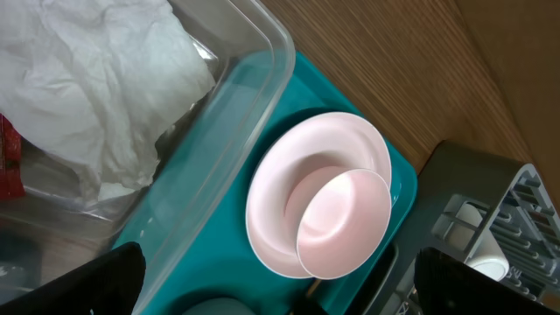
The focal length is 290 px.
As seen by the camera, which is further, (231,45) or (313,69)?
(313,69)

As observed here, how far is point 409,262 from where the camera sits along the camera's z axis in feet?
1.180

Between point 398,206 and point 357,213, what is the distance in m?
0.085

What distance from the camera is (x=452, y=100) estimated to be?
400mm

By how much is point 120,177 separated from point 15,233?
9.0cm

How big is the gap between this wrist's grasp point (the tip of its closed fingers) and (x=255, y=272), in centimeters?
23.8

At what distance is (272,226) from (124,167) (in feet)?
0.517

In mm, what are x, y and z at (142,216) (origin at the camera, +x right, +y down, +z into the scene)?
(-114, 48, 233)

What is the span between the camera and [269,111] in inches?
6.08

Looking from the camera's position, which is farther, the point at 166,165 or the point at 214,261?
the point at 214,261

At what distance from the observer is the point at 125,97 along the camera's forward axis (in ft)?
0.607

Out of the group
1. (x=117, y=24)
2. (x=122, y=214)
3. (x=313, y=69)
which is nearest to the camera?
(x=117, y=24)

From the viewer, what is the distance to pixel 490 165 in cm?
35.0

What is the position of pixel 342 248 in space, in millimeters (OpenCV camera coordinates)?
(72, 105, 331)

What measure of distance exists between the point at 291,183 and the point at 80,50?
0.680ft

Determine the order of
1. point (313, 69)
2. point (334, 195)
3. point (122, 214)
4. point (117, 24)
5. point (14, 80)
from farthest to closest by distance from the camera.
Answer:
point (334, 195) → point (313, 69) → point (122, 214) → point (117, 24) → point (14, 80)

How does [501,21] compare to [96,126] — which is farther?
[501,21]

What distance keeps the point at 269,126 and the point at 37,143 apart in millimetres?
173

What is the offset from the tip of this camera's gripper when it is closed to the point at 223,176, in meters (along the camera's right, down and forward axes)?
(-0.030, -0.024, 0.057)

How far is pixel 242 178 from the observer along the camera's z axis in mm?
277

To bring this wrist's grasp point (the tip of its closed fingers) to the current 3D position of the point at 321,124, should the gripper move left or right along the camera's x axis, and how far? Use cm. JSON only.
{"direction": "right", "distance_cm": 4.2}

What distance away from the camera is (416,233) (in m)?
0.372

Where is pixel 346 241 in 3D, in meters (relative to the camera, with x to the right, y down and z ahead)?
(0.077, 0.098, 0.335)

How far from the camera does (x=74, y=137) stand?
17.1 cm

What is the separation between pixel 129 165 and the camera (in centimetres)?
19.7

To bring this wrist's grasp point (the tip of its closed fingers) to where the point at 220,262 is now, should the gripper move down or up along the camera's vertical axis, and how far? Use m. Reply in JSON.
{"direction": "down", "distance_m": 0.072}

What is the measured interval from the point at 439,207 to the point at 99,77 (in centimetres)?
39.0
